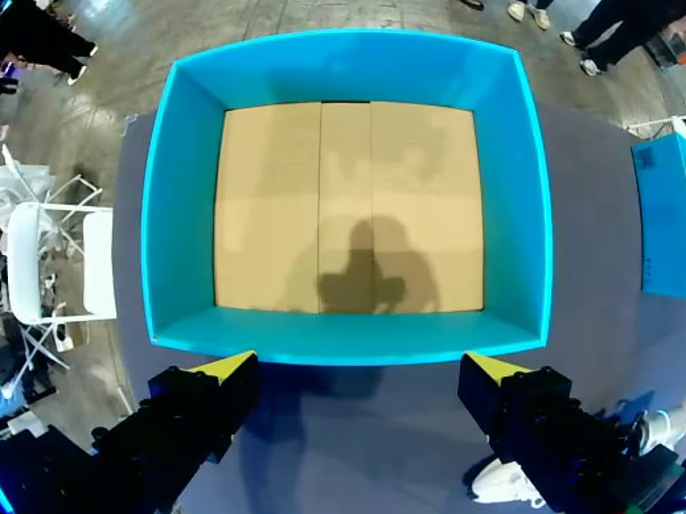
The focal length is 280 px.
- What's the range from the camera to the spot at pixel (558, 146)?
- ~12.6 inches
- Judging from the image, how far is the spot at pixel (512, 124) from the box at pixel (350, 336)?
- ~10.6 inches
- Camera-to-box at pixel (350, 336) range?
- ~10.0 inches
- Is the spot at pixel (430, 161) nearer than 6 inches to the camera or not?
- no
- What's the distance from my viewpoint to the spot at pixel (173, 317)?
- ~10.0 inches
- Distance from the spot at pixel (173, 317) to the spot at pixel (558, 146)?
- ~22.7 inches
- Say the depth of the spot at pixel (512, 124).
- ~9.0 inches
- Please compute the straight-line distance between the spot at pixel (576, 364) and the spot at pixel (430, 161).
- ~16.5 inches
